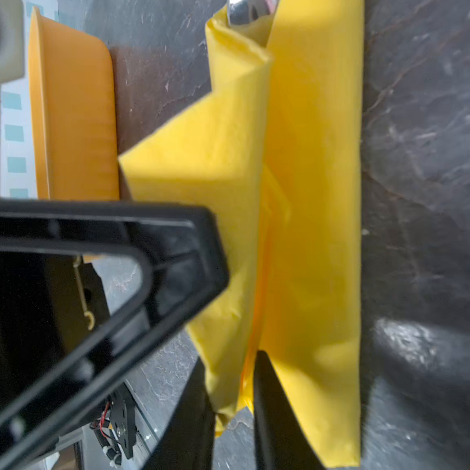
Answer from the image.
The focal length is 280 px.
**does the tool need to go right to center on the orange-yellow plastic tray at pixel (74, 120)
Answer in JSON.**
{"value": false}

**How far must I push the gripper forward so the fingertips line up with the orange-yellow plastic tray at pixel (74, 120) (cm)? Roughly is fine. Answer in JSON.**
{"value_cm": 21}

